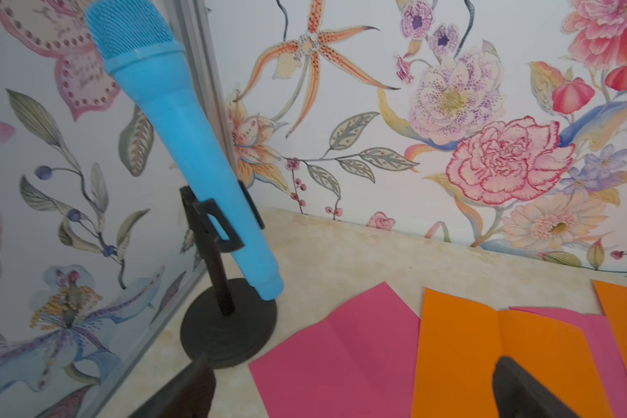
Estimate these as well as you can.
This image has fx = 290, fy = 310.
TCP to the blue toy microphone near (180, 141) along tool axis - 14.4 centimetres
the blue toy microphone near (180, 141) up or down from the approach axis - up
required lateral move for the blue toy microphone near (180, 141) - left
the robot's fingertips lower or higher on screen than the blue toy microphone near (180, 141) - lower
